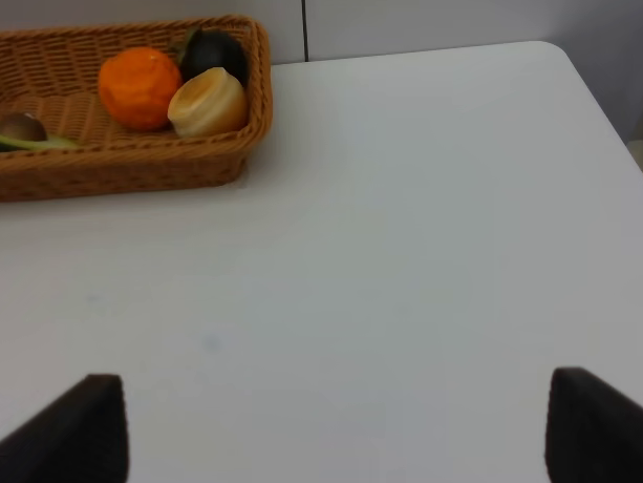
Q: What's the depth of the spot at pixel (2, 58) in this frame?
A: The camera is separated from the spot at pixel (2, 58) by 604 mm.
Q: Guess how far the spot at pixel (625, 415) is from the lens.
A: The camera's distance to the spot at pixel (625, 415) comes out to 97 mm.
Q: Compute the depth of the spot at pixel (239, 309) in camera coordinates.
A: Seen from the camera, the spot at pixel (239, 309) lies at a depth of 449 mm.
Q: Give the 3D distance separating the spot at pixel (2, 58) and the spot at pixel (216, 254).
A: distance from the spot at pixel (2, 58) to the spot at pixel (216, 254) is roughly 311 mm
